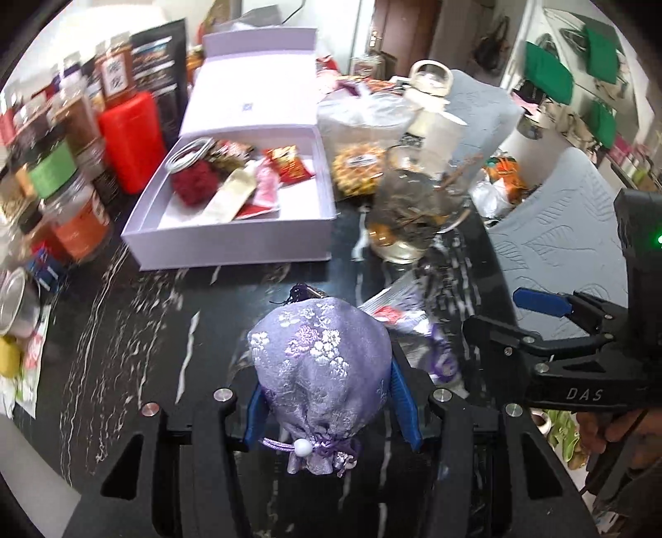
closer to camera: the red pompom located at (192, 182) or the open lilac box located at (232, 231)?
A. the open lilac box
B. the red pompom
A
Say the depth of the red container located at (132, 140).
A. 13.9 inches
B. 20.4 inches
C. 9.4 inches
C
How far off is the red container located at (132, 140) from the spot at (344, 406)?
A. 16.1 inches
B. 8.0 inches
A
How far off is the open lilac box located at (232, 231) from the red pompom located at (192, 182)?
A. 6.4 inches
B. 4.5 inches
B
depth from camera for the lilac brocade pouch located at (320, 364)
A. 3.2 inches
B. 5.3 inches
A
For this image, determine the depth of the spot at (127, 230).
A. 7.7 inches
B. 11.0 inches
A
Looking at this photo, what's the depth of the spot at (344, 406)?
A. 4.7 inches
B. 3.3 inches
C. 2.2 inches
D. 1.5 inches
B
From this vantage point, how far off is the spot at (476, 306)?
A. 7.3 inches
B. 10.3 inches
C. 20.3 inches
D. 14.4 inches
B
